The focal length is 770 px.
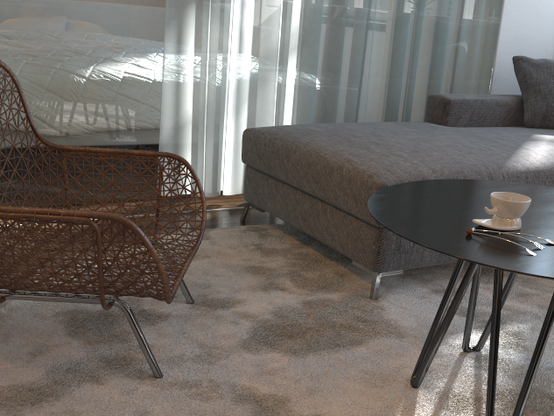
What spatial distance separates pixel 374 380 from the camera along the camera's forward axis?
1.95m

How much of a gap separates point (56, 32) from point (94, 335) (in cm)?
131

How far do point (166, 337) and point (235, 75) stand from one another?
59.5 inches

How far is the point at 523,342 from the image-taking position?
224cm

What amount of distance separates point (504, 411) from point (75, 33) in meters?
2.07

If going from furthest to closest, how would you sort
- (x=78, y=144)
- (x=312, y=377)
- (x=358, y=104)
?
(x=358, y=104) > (x=78, y=144) > (x=312, y=377)

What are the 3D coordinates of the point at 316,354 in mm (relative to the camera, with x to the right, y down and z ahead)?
(107, 396, 2079)

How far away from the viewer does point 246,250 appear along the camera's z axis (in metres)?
2.90

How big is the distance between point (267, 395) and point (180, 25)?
179cm

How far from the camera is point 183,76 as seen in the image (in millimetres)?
3213

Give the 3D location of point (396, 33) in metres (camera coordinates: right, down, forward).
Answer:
(0.57, -0.82, 3.68)

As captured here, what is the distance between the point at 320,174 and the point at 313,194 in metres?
0.10

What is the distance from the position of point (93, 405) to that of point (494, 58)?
9.85 feet

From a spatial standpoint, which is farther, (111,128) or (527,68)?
(527,68)

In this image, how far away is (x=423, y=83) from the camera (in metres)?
3.83

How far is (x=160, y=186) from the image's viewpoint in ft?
7.80

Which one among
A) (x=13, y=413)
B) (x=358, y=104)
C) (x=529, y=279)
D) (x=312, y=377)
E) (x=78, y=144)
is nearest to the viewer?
(x=13, y=413)

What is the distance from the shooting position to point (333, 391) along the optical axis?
1.88m

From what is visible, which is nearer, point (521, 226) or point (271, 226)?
point (521, 226)

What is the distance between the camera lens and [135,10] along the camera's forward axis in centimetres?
305

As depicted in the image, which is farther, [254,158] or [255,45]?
[255,45]

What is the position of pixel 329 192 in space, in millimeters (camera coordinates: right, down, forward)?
(180, -53, 2639)

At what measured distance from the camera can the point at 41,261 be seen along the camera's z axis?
213 centimetres
